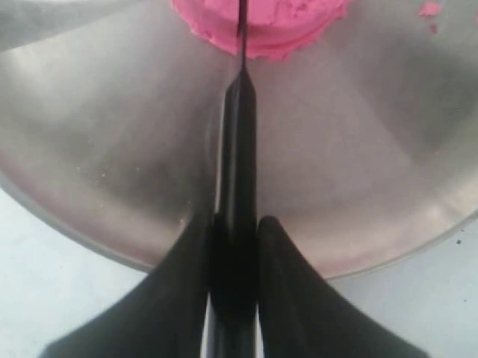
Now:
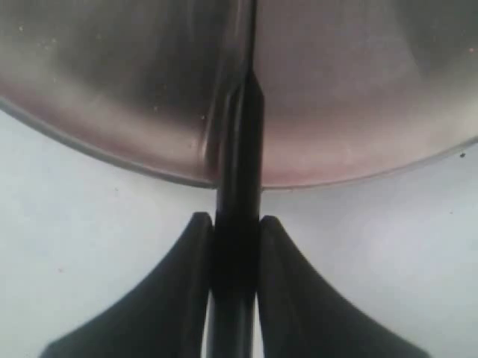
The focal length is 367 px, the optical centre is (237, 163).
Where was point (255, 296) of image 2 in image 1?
on the gripper
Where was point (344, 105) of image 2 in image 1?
[340, 204]
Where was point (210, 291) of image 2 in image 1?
on the gripper
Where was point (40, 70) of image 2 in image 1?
[91, 198]
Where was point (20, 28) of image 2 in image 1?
[77, 168]
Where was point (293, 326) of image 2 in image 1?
on the gripper
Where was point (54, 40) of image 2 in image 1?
[102, 174]
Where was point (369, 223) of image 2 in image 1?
[388, 316]
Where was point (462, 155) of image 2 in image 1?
[458, 241]
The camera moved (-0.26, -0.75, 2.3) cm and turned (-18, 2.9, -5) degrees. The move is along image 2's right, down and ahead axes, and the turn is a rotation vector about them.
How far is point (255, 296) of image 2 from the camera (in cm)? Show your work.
Same point in image 1: it moves with the camera, so can't triangulate
Depth by eye ~ 7.6 cm
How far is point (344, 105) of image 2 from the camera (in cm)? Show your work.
Same point in image 1: (340, 204)
Lens distortion: small
Without the rotation = (340, 204) rotated by (18, -2.9, 5) degrees = (322, 96)
Shift in x = 322 - 344 = -22 px
Pixels from centre = 322 - 237 = 85 px
Depth = (focal length * move right - pixels from centre * move ahead) / shift = (367 * (-0.26) - 85 * 2.3) / (-22) = (-95.42 - 195.5) / (-22) = -290.92 / (-22) = 13.2 cm
